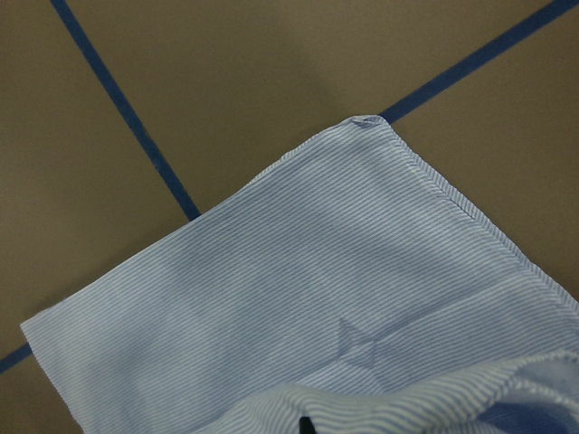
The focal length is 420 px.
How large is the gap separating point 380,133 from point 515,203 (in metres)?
0.094

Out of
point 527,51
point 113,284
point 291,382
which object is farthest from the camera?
point 113,284

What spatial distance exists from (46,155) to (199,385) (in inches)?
8.10

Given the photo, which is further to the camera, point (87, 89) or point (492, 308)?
point (87, 89)

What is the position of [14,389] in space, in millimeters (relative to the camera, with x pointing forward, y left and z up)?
(336, 223, -140)

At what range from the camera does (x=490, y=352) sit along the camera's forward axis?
262 millimetres

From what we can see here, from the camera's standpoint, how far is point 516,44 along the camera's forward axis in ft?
0.830

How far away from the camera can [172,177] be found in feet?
0.980

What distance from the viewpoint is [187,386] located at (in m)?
0.302

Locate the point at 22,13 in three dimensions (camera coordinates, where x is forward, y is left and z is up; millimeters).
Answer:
(309, 199, 151)

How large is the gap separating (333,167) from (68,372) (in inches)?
10.10

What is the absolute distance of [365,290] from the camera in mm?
277

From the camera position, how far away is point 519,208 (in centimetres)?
26.0

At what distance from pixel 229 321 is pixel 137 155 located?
0.136 metres

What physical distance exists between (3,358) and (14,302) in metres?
0.049

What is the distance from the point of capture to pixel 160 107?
296 mm

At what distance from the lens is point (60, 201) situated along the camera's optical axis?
31.5 cm

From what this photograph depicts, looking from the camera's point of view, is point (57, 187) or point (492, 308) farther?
point (57, 187)

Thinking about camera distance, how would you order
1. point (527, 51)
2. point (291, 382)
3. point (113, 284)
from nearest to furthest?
point (527, 51) → point (291, 382) → point (113, 284)

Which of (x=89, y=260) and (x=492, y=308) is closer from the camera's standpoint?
(x=492, y=308)

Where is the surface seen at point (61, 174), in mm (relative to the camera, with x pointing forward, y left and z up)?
(313, 172, 31)

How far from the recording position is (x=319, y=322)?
0.282 meters

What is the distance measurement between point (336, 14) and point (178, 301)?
0.224 meters
